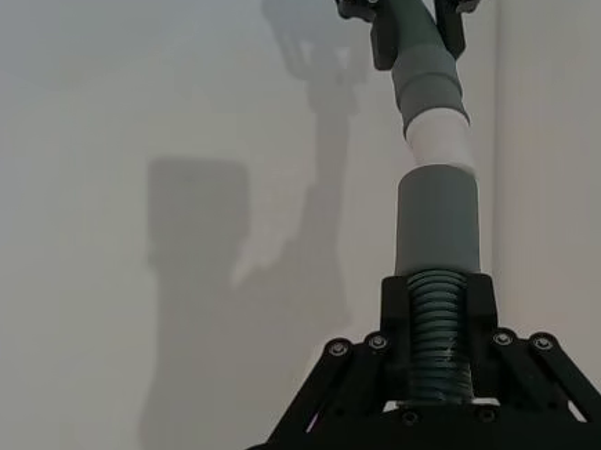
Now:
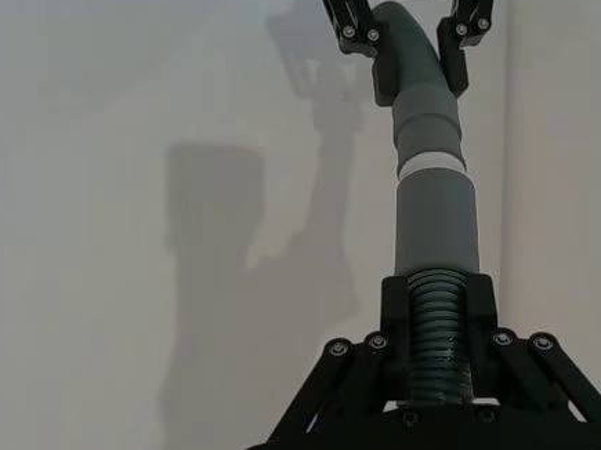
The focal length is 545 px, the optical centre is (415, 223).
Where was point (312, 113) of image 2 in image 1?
[307, 96]
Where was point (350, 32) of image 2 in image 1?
out of view
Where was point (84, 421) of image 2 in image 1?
[78, 395]
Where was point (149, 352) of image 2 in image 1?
[144, 327]
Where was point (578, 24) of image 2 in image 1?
[566, 17]
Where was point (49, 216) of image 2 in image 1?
[42, 187]
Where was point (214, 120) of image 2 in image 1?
[210, 98]
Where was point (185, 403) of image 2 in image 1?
[181, 380]
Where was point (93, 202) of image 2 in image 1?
[87, 174]
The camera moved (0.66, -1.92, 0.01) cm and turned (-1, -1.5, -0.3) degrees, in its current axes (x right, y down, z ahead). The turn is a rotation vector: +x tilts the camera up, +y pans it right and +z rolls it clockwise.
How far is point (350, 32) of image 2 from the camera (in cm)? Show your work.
Same point in image 1: out of view, so can't triangulate
Depth by eye ≈ 21.0 cm
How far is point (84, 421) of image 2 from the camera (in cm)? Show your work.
Same point in image 1: (78, 395)
Lens distortion: small
Corrected for the turn = (78, 395) rotated by (1, 1.5, 0.3) degrees = (98, 380)
Shift in y = 380 - 421 = -41 px
Pixels from centre = 380 - 223 = 157 px
Depth = (focal length · move down - pixels from centre · move ahead) / shift = (545 · (-1.92) - 157 · 0.01) / (-41) = (-1046.4 - 1.57) / (-41) = -1047.97 / (-41) = 25.6 cm
